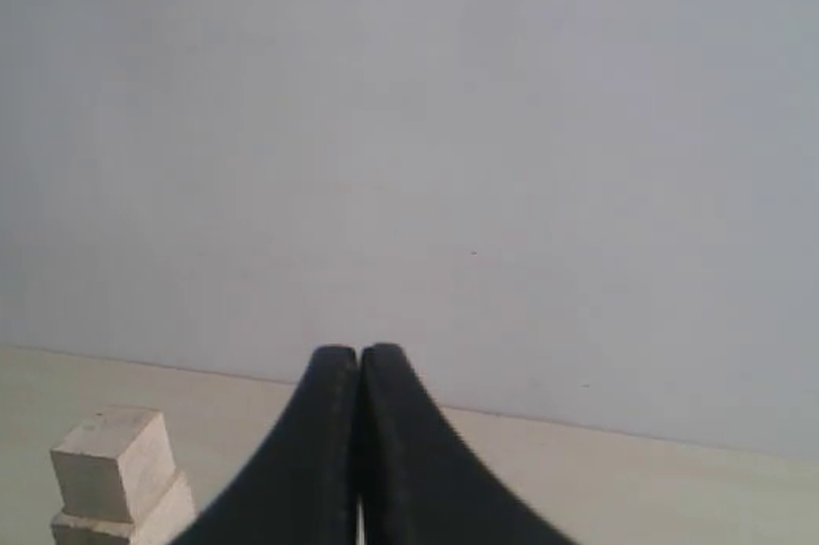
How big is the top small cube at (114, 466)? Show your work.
Actual span ~ 5.6 cm
Opposite edges: (100, 409), (128, 521)
Span in pixels = sqrt((128 - 100)**2 + (521 - 409)**2) = 115 px
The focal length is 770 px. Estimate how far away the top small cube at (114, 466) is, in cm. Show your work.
Depth = focal length * actual span / span in pixels = 770 * 5.6 / 115 = 37.5 cm
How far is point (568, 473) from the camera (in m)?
0.65
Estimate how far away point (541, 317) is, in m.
0.67
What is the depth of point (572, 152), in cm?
60.1
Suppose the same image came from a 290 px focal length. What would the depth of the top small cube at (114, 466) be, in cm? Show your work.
Depth = focal length * actual span / span in pixels = 290 * 5.6 / 115 = 14.1 cm
